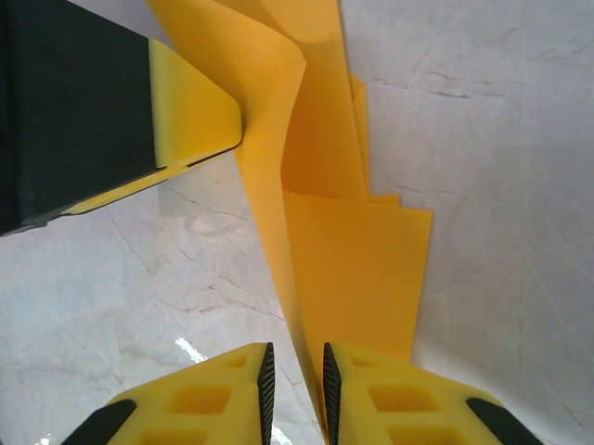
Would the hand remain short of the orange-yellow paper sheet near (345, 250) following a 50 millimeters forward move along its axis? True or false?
false

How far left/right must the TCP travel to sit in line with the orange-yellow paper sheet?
right by 15 millimeters

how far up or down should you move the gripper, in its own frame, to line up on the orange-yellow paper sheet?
up by 15 millimeters

